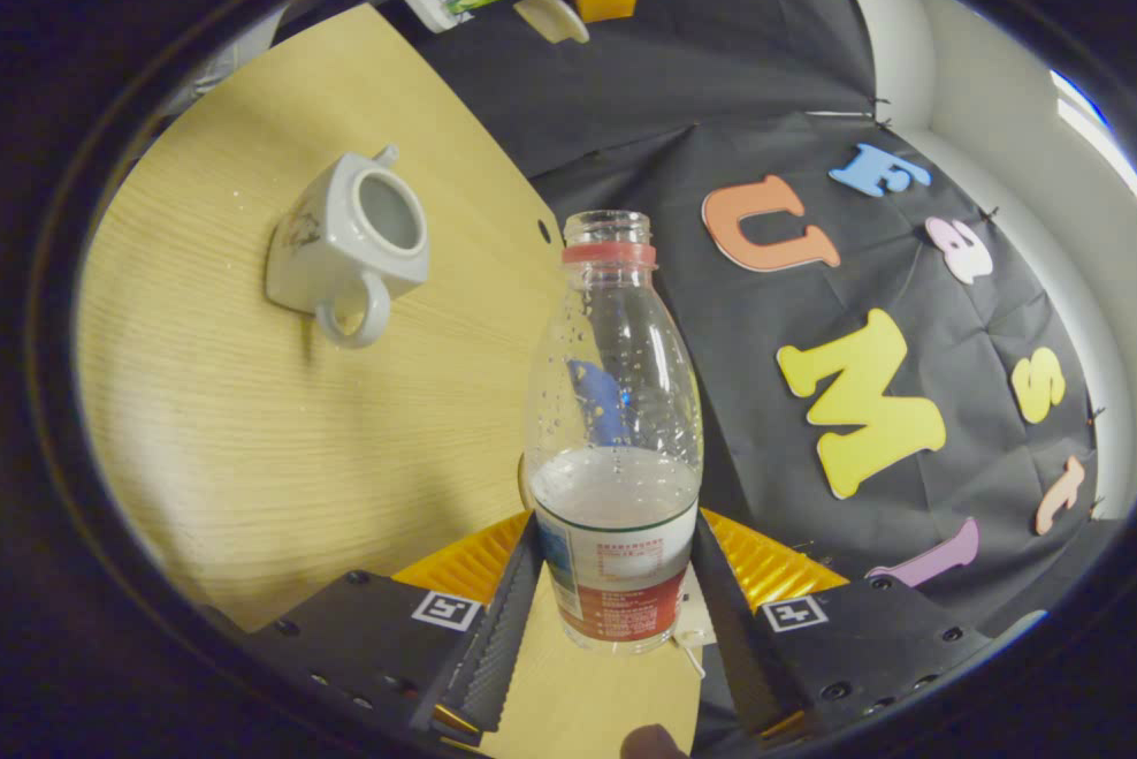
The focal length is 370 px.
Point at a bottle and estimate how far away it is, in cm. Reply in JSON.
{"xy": [612, 440], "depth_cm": 9.9}
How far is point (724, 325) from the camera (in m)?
0.75
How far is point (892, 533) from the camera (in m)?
0.49
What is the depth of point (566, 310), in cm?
10.9
